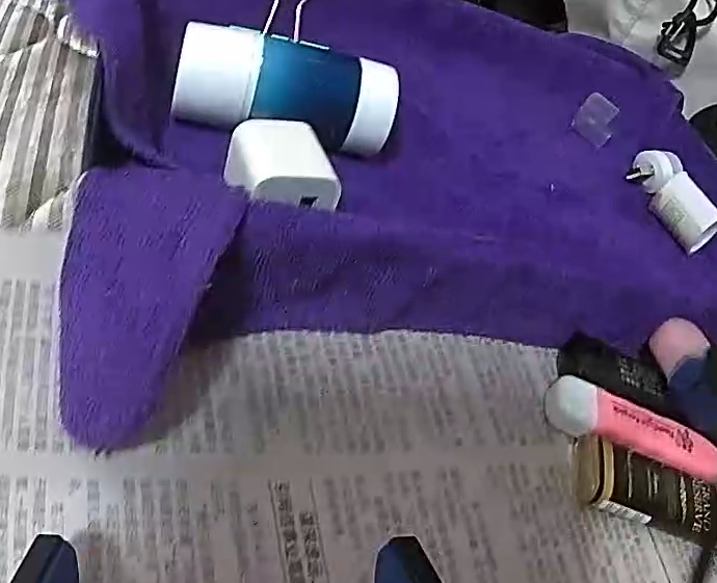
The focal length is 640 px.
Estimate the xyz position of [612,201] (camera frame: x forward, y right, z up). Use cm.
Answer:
(30.2, 12.8, 4.8)

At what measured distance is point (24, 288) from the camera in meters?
0.152

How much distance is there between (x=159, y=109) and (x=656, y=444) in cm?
20.3

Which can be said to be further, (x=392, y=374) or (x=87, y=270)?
(x=392, y=374)

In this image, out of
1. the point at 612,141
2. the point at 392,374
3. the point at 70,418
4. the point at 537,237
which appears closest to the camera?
the point at 70,418

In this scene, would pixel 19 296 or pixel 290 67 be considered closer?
pixel 19 296

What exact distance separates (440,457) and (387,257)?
55 mm

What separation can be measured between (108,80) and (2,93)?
0.069 m

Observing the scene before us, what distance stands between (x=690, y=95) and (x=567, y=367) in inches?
11.32

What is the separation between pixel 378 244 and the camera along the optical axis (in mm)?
160

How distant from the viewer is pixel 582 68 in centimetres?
36.2

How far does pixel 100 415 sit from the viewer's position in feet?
0.409

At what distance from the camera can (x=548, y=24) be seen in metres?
0.466

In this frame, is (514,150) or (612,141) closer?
(514,150)

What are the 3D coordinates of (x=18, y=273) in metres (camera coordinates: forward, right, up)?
(0.154, -0.090, 0.007)

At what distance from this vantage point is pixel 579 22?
428 mm

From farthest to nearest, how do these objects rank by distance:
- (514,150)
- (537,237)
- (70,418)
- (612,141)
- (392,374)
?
(612,141) > (514,150) > (537,237) > (392,374) > (70,418)

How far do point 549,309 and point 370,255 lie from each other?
0.067 metres

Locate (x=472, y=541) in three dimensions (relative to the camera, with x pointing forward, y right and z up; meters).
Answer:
(0.152, 0.031, -0.062)

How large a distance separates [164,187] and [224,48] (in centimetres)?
8.4

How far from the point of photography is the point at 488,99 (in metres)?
0.324

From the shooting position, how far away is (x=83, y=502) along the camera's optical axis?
122 millimetres

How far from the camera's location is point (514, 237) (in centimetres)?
24.2
